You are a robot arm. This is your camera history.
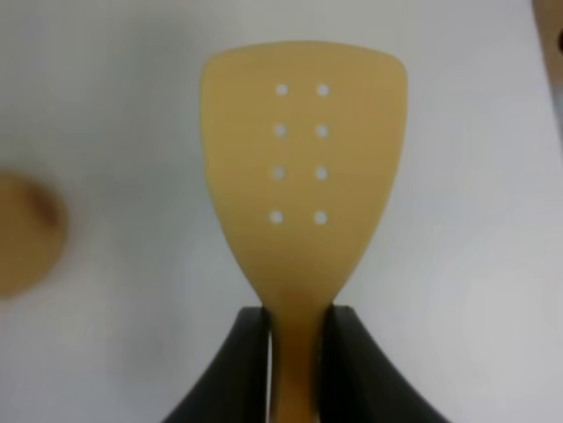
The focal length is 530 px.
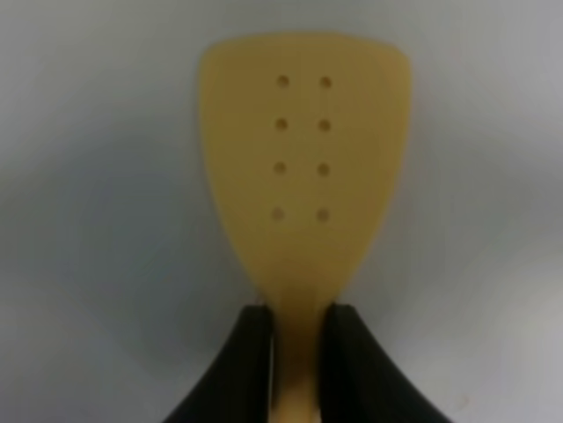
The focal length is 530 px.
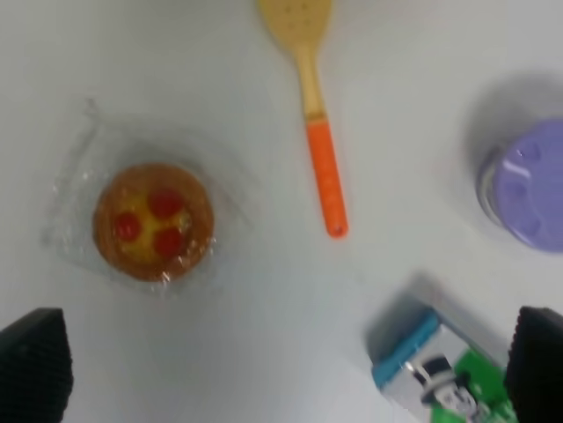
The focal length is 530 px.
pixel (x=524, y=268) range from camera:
0.340m
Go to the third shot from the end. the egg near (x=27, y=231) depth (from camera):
0.227m
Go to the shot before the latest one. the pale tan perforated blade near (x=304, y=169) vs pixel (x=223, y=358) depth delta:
0.023m
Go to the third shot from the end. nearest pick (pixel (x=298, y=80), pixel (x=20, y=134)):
pixel (x=298, y=80)
